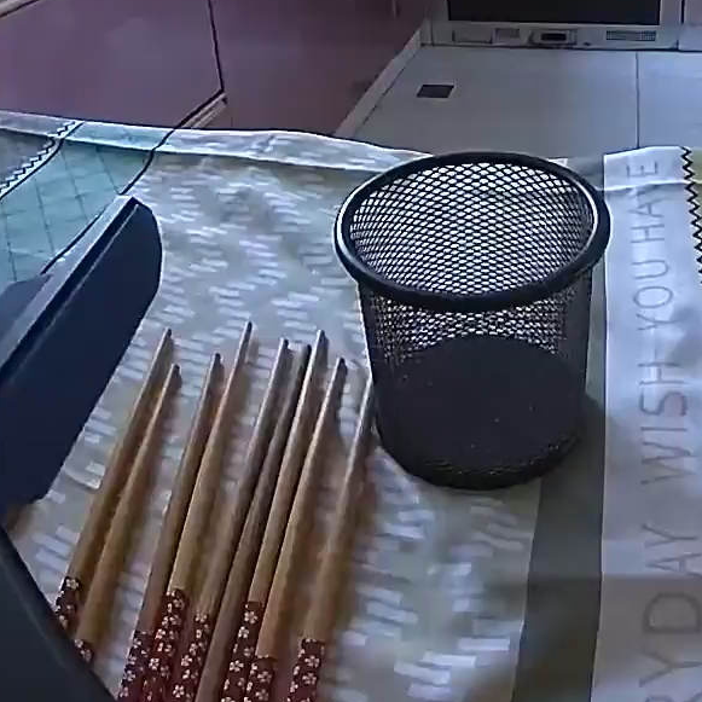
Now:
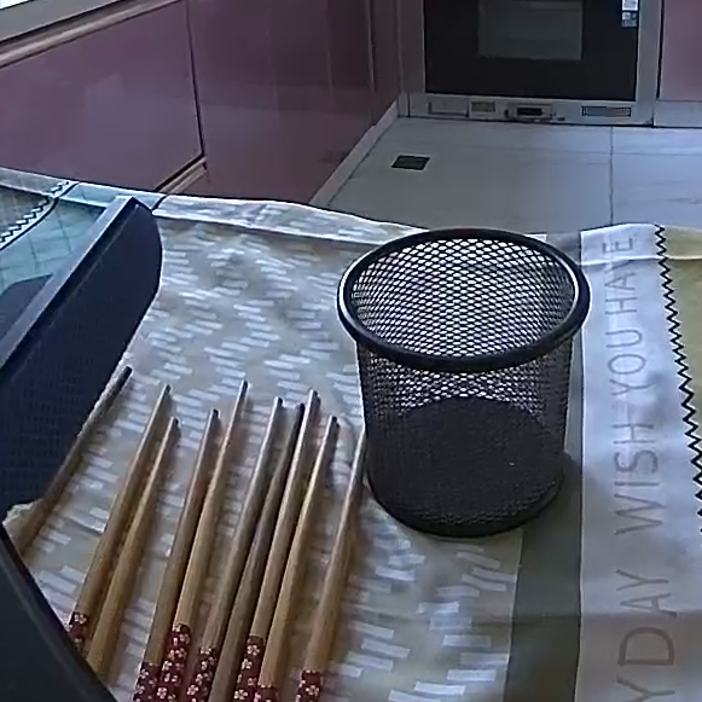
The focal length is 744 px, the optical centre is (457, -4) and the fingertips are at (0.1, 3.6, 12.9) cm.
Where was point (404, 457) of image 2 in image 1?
[413, 403]
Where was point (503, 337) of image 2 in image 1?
[516, 271]
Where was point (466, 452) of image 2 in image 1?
[480, 397]
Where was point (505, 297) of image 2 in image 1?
[520, 226]
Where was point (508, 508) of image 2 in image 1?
[525, 457]
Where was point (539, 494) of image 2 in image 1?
[558, 442]
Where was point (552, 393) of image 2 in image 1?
[572, 330]
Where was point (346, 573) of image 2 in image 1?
[352, 531]
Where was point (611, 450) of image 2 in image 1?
[637, 391]
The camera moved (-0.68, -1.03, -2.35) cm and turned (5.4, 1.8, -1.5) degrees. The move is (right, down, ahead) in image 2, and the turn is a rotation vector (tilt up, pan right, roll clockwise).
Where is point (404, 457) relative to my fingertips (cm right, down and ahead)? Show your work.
In image 1: (413, 403)
Lens distortion: too large to triangulate
Depth by eye ~ 23.2 cm
Right of the camera ~ -1.9 cm
Down from the camera ~ 16.7 cm
Offset = (right, down, depth) - fingertips = (-1.9, 16.7, 23.2) - (0.1, 3.6, 12.9) = (-2.0, 13.1, 10.3) cm
Between the fingers? no
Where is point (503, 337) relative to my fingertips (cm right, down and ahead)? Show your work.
In image 1: (516, 271)
Lens distortion: too large to triangulate
Depth by eye ~ 27.4 cm
Right of the camera ~ 1.8 cm
Down from the camera ~ 13.6 cm
Offset = (right, down, depth) - fingertips = (1.8, 13.6, 27.4) - (0.1, 3.6, 12.9) = (1.7, 10.0, 14.5) cm
Between the fingers? no
